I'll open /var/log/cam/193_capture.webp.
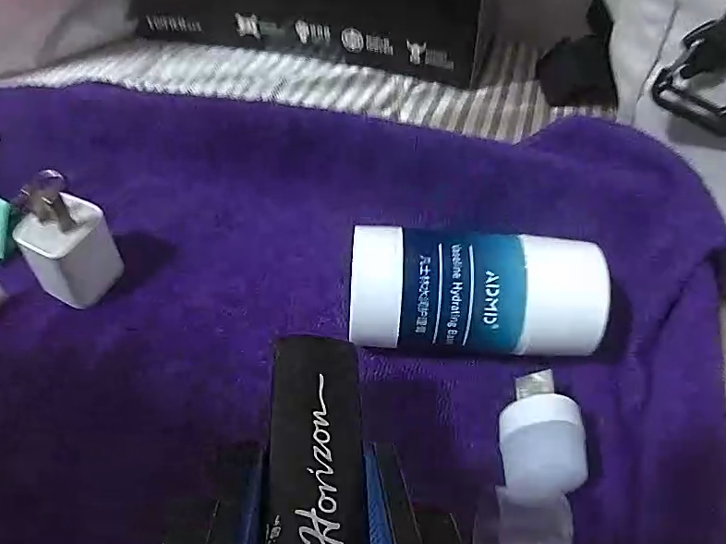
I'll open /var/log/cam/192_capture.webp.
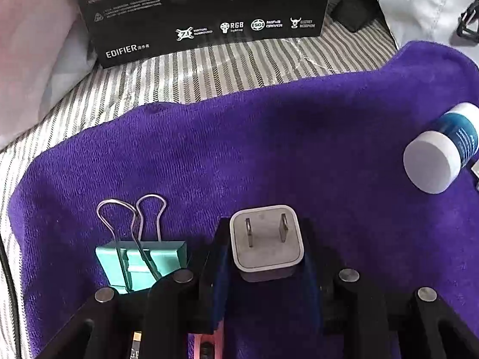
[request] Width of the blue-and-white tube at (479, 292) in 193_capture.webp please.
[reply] 3.5 centimetres
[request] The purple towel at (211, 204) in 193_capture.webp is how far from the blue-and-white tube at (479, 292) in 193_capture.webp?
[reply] 11.4 centimetres
